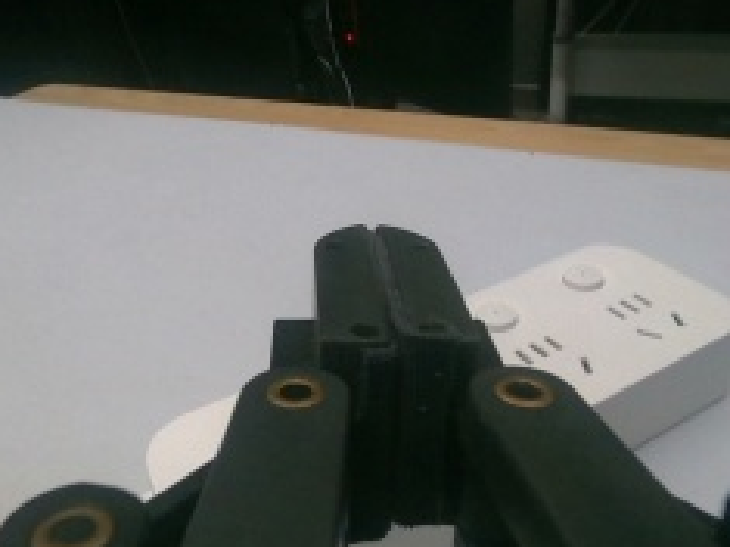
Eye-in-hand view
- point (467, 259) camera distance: 35 cm
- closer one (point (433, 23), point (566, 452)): point (566, 452)
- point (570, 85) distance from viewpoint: 175 cm
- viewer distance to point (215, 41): 163 cm
